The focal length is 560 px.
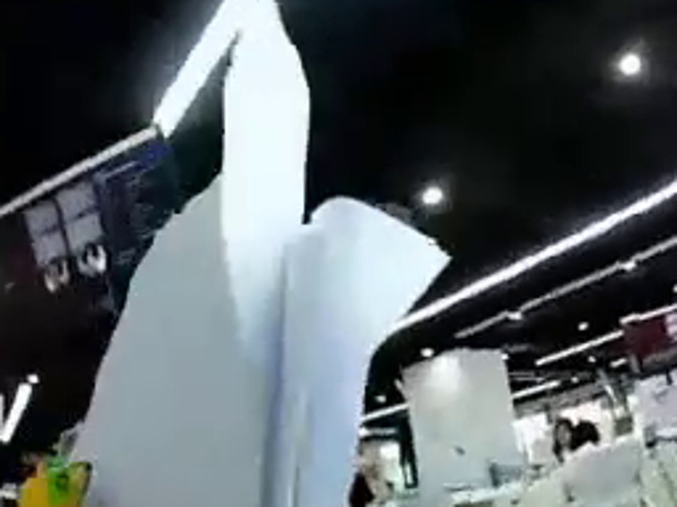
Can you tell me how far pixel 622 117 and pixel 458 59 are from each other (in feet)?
4.213

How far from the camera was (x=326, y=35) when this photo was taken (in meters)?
2.560

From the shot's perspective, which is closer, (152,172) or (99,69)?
(152,172)

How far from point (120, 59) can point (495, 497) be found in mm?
3386

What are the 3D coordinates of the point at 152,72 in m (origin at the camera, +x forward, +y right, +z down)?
(2.508, -0.866, -0.909)

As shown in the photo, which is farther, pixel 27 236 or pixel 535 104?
pixel 535 104

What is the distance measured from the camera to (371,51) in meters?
2.687

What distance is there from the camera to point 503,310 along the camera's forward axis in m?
5.591

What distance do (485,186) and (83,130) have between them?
261.6 cm

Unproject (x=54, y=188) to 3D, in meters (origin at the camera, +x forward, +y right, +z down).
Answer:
(0.932, -0.516, -0.136)

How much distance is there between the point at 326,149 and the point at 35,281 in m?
2.514

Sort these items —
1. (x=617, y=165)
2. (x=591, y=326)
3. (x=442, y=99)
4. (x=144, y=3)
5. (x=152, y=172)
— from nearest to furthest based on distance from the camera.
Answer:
(x=152, y=172) < (x=144, y=3) < (x=442, y=99) < (x=617, y=165) < (x=591, y=326)

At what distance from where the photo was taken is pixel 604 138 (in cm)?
342.2

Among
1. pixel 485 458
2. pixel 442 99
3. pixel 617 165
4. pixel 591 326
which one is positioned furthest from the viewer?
pixel 591 326

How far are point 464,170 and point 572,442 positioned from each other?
2.279m

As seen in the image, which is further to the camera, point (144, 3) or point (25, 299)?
point (144, 3)

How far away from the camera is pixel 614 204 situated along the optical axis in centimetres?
409.7

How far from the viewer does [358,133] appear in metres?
3.215

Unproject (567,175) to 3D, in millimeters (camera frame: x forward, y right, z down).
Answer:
(3776, 1652, -606)

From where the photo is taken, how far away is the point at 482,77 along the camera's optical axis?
290.7 cm

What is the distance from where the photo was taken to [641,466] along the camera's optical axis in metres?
3.042

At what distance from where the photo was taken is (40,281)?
937mm

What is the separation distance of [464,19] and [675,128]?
189.9cm
